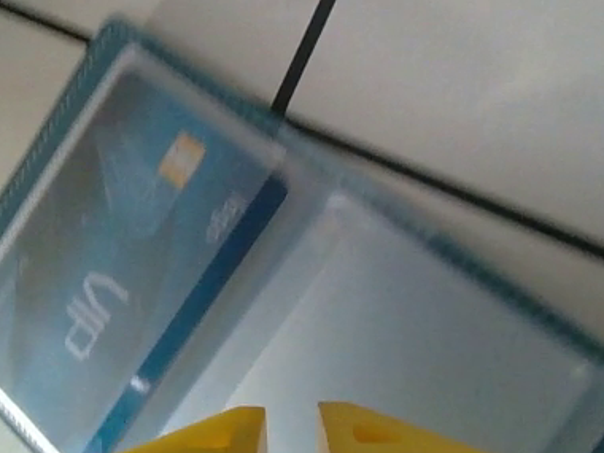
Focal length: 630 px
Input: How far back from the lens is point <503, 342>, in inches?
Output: 4.9 inches.
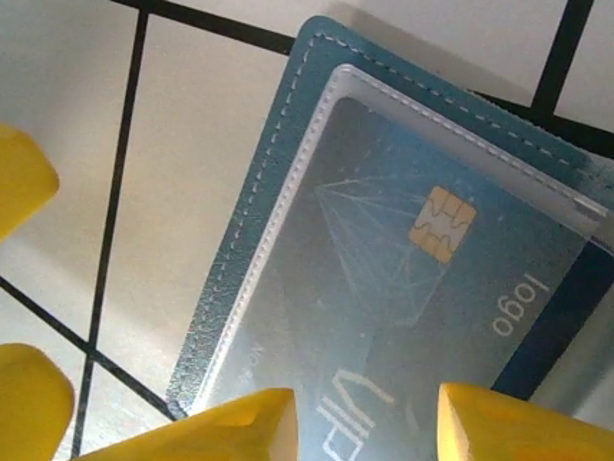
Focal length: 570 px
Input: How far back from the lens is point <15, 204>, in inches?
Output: 5.0 inches.
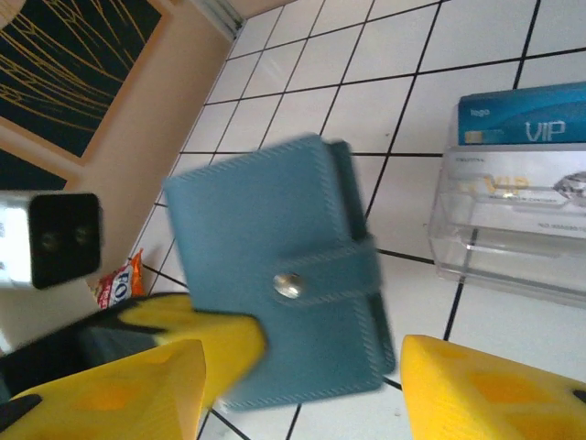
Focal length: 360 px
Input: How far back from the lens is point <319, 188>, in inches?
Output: 5.3 inches.
